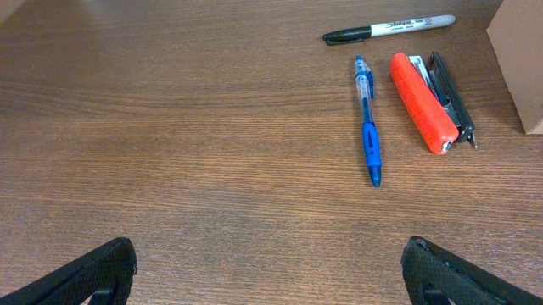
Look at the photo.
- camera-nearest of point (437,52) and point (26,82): Point (437,52).
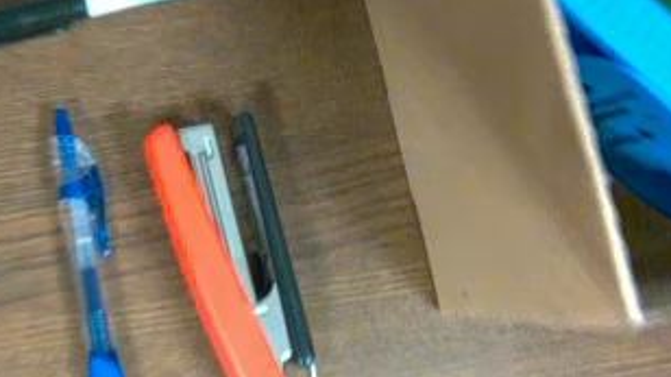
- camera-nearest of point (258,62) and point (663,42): Point (663,42).
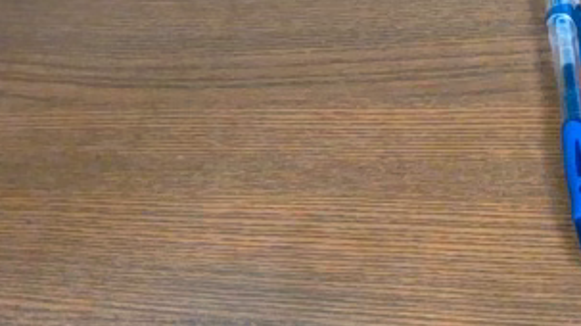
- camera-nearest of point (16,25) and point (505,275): Point (505,275).
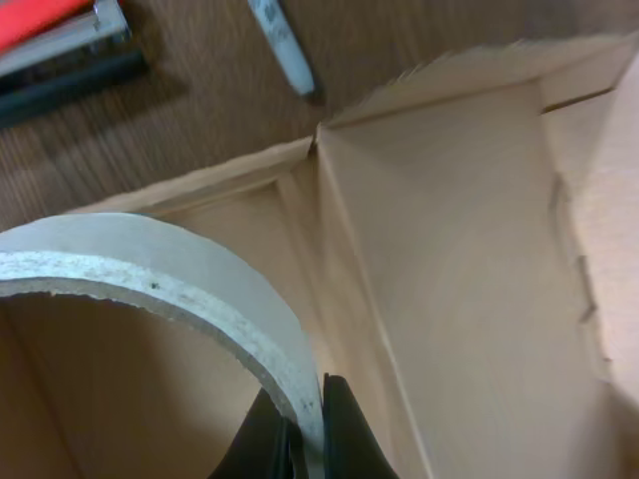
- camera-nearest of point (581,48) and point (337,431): Point (337,431).
